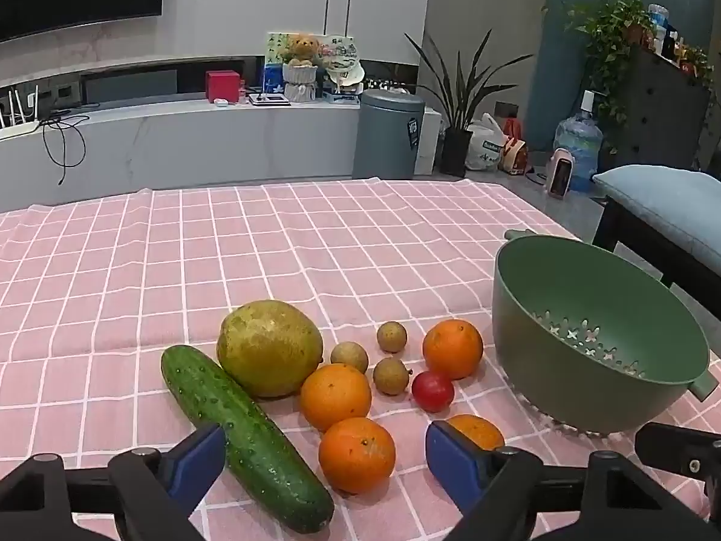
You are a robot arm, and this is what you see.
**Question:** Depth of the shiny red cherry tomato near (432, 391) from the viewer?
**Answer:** 29.5 centimetres

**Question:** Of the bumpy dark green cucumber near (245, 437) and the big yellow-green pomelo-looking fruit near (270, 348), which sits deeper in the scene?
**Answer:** the big yellow-green pomelo-looking fruit

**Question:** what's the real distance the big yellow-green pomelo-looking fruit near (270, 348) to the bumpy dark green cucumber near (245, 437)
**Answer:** 5.8 centimetres

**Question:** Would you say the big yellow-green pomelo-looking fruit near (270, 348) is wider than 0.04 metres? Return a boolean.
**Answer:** true

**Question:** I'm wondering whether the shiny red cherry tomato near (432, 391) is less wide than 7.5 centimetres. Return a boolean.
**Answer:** true

